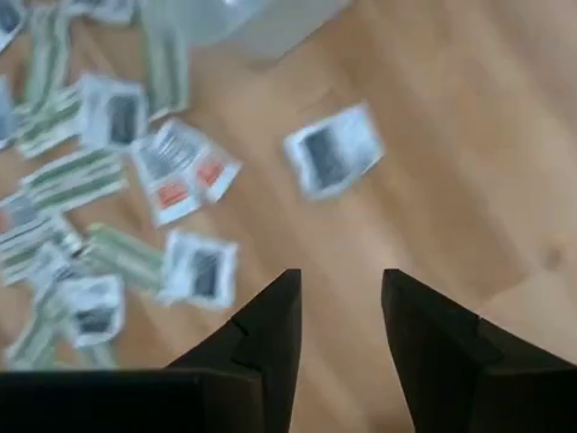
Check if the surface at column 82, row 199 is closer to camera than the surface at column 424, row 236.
No.
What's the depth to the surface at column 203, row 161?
28.0 cm.
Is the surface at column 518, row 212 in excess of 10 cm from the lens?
Yes.
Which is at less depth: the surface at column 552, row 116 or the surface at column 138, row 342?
The surface at column 552, row 116.
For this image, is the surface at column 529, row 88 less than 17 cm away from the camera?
No.
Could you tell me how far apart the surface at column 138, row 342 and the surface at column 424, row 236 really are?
23.3 cm.
